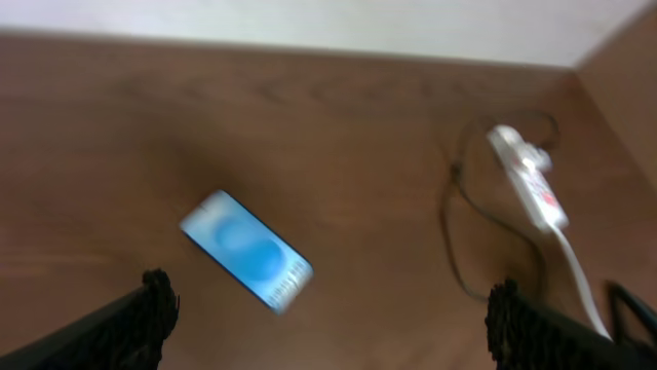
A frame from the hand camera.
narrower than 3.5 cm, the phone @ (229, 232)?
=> No
